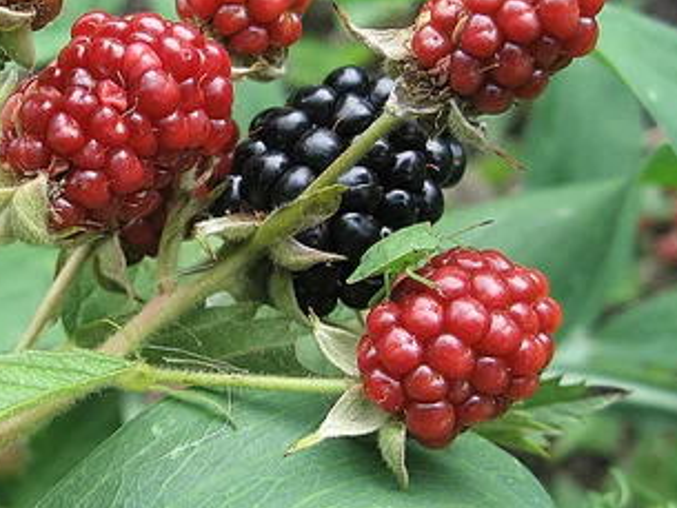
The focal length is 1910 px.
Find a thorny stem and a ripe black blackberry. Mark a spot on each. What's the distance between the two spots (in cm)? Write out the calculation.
Thorny stem: at (45, 411), depth ≈ 17.4 cm
Ripe black blackberry: at (369, 183), depth ≈ 17.4 cm
Gap in the image plane ≈ 3.6 cm
Depth gap = 17.4 - 17.4 = 0.0 cm
Total distance = sqrt(gap in the image plane^2 + depth gap^2) = sqrt(3.6^2 + 0.0^2) = 3.6 cm
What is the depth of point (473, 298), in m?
0.168
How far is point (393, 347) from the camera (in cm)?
16.6
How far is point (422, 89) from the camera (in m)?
0.170
